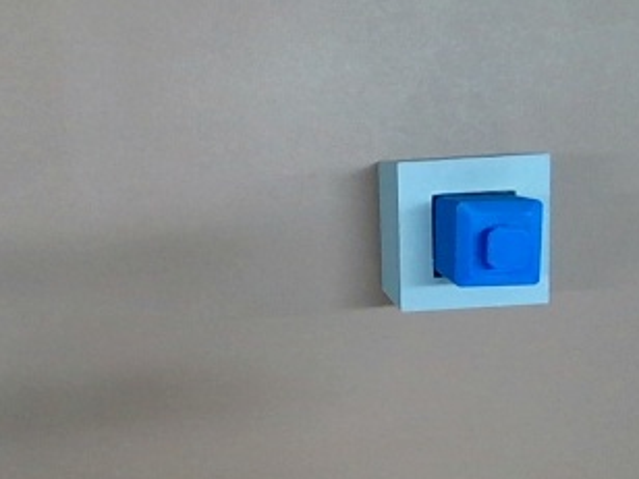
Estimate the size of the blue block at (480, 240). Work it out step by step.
True size ≈ 6.0 cm
Opposite edges: (434, 240), (542, 240)
Apparent size = 542 − 434 = 108 px
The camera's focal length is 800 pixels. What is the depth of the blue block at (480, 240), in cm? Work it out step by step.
Distance from the camera = focal length × true size / apparent size = 800 × 6.0 / 108 = 44.4 cm
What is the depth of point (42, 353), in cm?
57.3
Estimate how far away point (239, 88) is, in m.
0.536
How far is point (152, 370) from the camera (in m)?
0.575
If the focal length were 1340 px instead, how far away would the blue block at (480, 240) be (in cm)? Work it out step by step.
Distance from the camera = focal length × true size / apparent size = 1340 × 6.0 / 108 = 74.4 cm
